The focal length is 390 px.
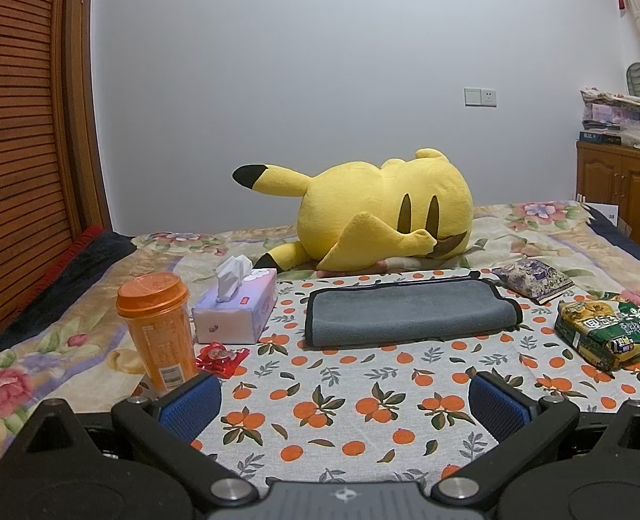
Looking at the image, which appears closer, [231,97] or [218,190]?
[231,97]

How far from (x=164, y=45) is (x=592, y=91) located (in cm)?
221.2

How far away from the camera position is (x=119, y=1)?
1510 millimetres

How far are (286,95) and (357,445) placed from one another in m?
1.689

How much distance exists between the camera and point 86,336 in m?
0.554

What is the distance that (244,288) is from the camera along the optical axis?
1.810ft

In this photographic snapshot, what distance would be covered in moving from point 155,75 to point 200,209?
0.751 meters

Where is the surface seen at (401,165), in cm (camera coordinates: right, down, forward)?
(17.7, -21.0, 82.5)

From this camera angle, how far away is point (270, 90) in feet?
5.565

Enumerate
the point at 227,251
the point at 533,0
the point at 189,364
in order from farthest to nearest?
the point at 533,0, the point at 227,251, the point at 189,364

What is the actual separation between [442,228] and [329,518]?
0.768 meters

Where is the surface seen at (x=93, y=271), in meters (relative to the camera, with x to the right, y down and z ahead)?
(-0.525, 0.019, 0.781)

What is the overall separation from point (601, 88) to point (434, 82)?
103.8 centimetres

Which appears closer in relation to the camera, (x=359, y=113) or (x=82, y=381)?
(x=82, y=381)

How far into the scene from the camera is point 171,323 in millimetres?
374

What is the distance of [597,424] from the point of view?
0.241ft

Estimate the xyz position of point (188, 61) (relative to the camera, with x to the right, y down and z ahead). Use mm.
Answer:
(-656, -981, 1641)

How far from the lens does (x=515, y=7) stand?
4.930 feet

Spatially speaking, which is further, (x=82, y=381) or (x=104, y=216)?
(x=104, y=216)

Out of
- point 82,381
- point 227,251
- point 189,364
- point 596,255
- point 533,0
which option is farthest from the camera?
point 533,0

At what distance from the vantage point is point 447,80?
1660 mm

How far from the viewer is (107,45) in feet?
5.222

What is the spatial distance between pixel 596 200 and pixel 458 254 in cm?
139.6
